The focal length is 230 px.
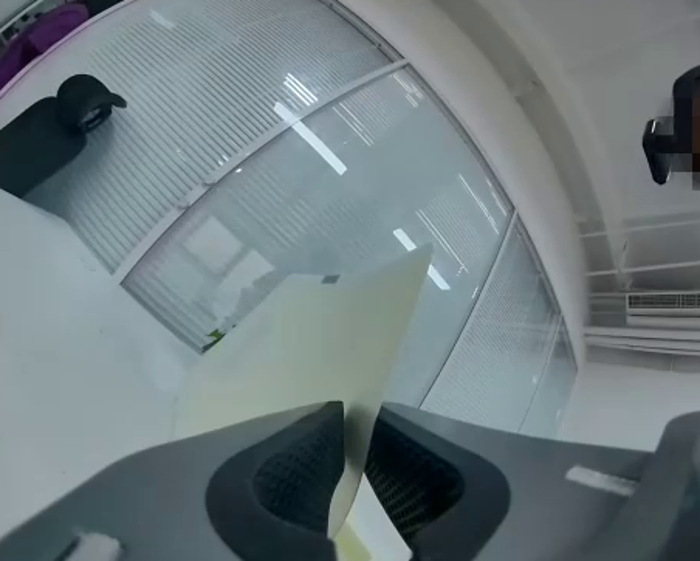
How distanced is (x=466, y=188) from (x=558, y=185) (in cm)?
161.8

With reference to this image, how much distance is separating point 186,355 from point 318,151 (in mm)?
739

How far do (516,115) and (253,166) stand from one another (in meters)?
2.111

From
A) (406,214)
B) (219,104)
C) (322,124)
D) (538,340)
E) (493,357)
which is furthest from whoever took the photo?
(538,340)

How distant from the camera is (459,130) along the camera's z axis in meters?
1.081

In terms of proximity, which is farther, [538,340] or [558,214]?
[558,214]

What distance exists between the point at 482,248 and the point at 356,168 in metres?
0.752

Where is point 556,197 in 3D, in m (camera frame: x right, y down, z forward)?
(1.884, -0.774, 1.644)

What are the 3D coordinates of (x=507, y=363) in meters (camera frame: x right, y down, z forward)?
(0.915, 0.481, 1.155)

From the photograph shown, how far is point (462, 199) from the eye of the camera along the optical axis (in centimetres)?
104.0

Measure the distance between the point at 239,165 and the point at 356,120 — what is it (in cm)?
49.1

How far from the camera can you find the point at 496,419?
110.8 centimetres

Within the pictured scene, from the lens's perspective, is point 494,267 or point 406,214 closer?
point 406,214

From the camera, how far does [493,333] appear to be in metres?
1.095

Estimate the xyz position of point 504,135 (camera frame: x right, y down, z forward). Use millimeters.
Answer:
(1068, -1023, 1299)

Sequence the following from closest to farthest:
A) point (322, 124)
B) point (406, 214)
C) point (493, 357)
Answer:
point (322, 124)
point (406, 214)
point (493, 357)

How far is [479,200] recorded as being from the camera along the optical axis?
1.103m

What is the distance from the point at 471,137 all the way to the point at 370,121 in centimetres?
66.4

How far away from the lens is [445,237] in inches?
38.16

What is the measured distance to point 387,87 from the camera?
894 millimetres

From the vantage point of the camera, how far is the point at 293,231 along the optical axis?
0.699 m

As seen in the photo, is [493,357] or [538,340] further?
[538,340]

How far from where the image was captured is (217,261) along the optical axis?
603 millimetres
